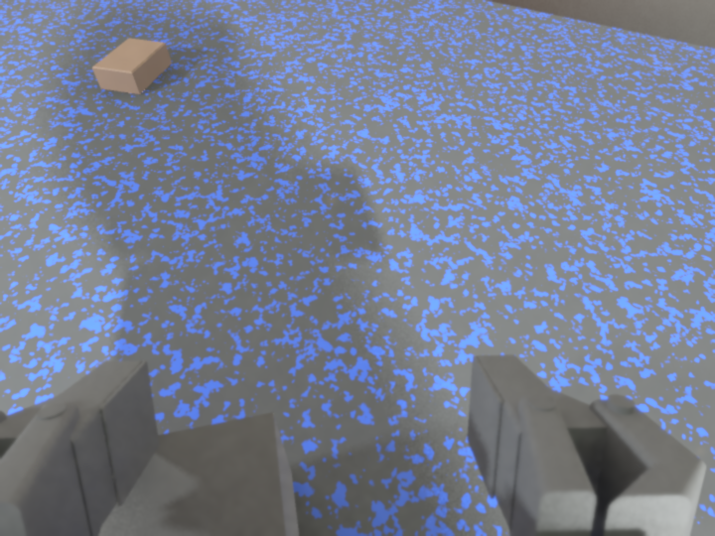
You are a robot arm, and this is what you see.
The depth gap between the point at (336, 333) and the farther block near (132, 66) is 120 millimetres.
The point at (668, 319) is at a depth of 217 millimetres.
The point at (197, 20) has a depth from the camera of 423 millimetres.
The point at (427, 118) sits 324 millimetres from the camera.
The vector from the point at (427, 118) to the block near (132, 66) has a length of 218 millimetres.
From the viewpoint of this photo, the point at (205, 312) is 213 millimetres away.
